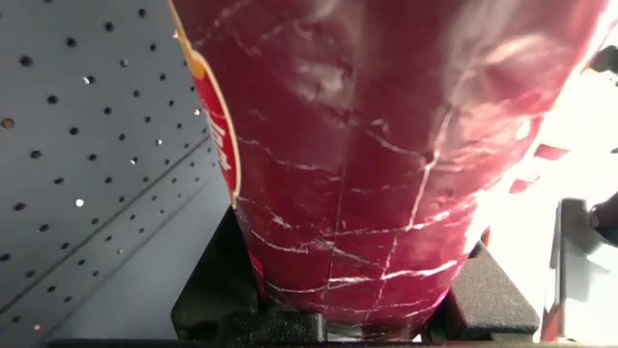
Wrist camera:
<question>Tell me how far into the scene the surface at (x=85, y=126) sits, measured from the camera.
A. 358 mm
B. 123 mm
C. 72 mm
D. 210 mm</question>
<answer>D.</answer>
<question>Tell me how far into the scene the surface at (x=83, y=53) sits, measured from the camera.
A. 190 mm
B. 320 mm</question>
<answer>A.</answer>
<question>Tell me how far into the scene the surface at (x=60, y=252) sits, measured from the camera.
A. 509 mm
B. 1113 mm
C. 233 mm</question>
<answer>C.</answer>
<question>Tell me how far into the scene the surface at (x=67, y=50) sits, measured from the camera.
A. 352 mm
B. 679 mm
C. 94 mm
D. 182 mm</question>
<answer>D.</answer>
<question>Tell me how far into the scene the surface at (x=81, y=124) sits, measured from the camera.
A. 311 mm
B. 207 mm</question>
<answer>B.</answer>
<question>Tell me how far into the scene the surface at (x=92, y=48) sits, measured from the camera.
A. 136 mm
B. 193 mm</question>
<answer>B.</answer>
